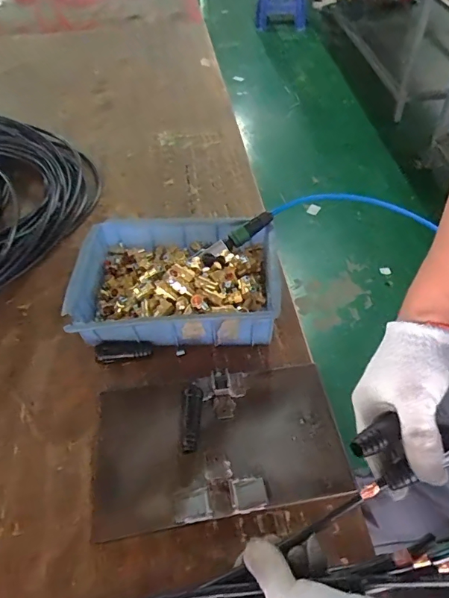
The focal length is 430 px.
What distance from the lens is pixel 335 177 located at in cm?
214.7

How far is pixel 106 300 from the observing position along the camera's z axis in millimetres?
662

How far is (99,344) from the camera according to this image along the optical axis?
2.071ft

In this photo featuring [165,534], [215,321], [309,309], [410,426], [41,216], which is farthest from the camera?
[309,309]

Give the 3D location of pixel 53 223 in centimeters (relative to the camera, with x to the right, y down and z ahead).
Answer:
(-32.0, -14.1, 79.6)

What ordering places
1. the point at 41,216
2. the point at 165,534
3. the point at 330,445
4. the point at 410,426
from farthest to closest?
1. the point at 41,216
2. the point at 330,445
3. the point at 165,534
4. the point at 410,426

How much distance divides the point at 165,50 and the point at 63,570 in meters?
1.486

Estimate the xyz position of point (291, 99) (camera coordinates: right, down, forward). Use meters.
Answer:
(0.407, -1.203, 2.568)

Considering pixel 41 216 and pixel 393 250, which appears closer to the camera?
pixel 41 216

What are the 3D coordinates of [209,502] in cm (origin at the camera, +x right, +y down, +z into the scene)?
(-1.7, 23.0, 47.9)

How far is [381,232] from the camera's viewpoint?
186.7cm

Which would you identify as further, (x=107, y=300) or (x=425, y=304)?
(x=107, y=300)

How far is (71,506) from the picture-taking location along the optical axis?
19.80 inches

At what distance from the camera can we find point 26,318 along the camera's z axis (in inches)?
27.24

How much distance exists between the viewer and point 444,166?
78.15 inches

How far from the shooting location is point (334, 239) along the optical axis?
6.172 ft

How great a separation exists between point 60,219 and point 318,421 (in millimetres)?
592

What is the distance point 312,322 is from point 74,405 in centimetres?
115.4

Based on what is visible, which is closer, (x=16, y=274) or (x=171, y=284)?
(x=171, y=284)

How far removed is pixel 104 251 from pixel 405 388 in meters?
0.530

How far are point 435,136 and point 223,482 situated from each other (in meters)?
2.058

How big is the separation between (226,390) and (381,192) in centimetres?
179.0

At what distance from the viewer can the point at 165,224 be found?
699 millimetres
